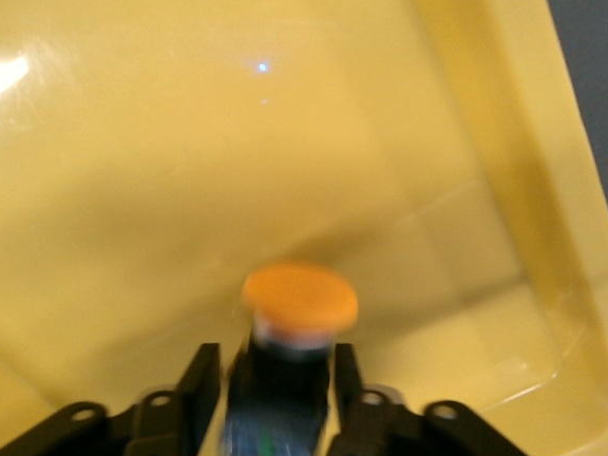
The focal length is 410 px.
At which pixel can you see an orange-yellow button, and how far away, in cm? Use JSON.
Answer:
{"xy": [297, 322], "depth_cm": 12.9}

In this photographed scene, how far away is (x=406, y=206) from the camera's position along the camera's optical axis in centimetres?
15.9

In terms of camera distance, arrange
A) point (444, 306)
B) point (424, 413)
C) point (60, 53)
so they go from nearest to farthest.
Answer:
point (424, 413) → point (60, 53) → point (444, 306)

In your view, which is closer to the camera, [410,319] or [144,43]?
[144,43]

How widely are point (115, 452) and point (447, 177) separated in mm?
139

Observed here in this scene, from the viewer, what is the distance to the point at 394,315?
17.9 cm

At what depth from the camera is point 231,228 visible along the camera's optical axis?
0.16 meters

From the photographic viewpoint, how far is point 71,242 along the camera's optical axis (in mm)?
154

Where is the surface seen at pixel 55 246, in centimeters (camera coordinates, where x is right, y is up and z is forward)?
(-9.6, -0.7, 15.4)

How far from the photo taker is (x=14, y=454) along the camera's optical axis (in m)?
0.09

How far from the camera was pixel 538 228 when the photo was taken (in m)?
0.16

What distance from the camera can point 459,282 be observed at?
17.5 cm

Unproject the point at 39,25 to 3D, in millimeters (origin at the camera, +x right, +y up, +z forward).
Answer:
(-83, 64, 125)

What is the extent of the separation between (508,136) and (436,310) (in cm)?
7.9

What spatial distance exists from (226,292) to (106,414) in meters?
0.07

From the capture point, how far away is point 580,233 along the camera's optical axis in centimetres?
14.4

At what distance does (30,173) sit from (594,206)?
0.647ft

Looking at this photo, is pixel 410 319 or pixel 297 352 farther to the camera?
pixel 410 319
